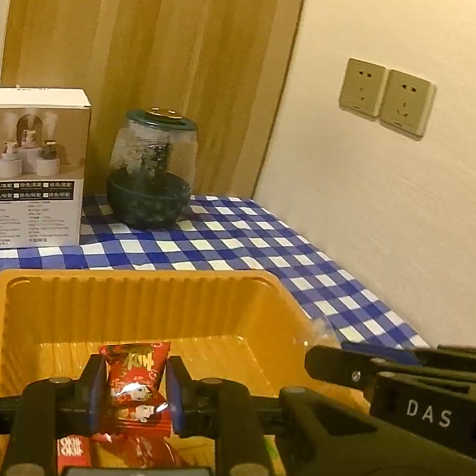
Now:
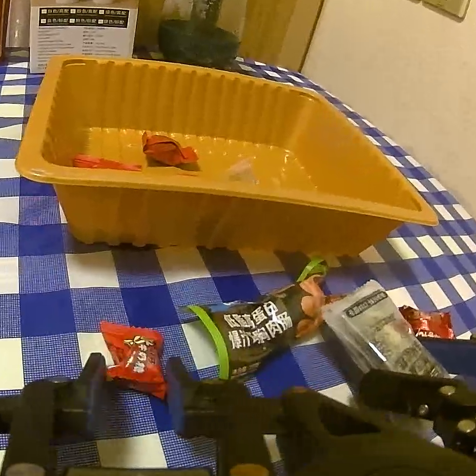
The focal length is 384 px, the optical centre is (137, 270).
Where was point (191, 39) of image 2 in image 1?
[141, 197]
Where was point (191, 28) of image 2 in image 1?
[141, 186]
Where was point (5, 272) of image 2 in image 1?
out of view
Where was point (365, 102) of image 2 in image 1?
[320, 231]
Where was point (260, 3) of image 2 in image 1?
[210, 134]
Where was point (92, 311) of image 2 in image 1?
out of view
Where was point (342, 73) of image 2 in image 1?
[295, 199]
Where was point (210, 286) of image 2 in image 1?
out of view
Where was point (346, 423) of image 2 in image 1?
on the gripper
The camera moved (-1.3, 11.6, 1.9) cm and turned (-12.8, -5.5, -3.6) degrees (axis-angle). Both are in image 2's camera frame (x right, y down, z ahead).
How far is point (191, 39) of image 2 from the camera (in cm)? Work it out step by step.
In image 1: (141, 197)
Lens distortion: too large to triangulate
Depth by eye ≈ 47.1 cm
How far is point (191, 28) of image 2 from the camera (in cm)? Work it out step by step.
In image 1: (141, 186)
Lens distortion: too large to triangulate
Depth by eye ≈ 45.9 cm
